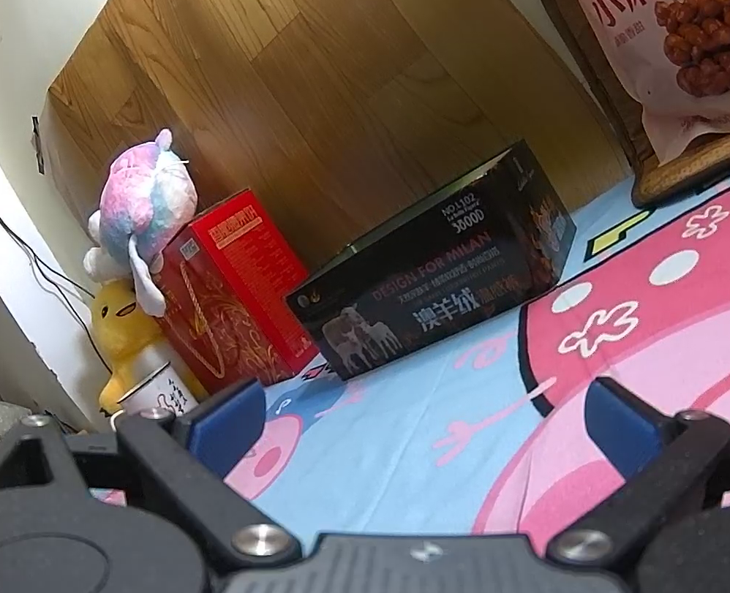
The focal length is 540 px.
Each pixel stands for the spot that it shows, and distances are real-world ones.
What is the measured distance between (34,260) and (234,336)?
0.568 metres

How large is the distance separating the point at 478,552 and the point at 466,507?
5.68 inches

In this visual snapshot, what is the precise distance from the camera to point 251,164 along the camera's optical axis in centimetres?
61.8

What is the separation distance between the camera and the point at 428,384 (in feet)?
1.042

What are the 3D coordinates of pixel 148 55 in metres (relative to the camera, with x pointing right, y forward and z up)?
(-0.282, 0.608, 0.298)

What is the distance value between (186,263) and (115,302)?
0.183 meters

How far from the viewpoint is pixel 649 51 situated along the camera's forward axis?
0.319 m

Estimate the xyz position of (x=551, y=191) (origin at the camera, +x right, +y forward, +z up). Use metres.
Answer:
(0.140, 0.391, 0.079)

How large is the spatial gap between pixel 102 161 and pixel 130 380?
1.050ft

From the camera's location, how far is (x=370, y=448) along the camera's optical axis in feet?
0.955

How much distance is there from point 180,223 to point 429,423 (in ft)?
1.453

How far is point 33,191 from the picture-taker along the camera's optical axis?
861 mm

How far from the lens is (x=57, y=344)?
0.873 m

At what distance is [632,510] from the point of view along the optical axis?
63mm

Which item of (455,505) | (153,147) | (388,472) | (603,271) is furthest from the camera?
(153,147)

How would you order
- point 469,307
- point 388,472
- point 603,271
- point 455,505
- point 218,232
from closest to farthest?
point 455,505, point 388,472, point 603,271, point 469,307, point 218,232

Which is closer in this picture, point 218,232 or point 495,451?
point 495,451

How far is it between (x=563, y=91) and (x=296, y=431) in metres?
0.361

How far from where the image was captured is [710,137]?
0.331 metres

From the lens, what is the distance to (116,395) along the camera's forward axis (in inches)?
26.60

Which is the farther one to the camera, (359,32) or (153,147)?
(153,147)

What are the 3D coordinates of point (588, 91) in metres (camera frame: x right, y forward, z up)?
(0.194, 0.429, 0.181)
